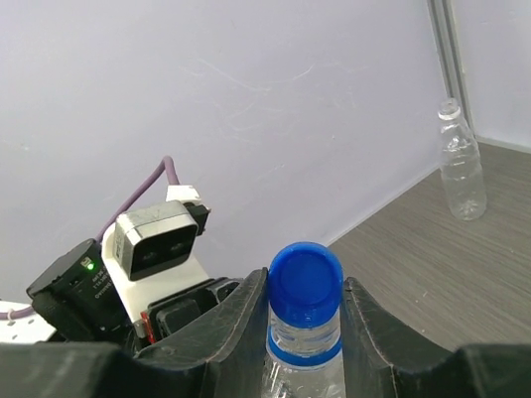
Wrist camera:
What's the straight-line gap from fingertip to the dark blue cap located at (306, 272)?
approx. 1.1 cm
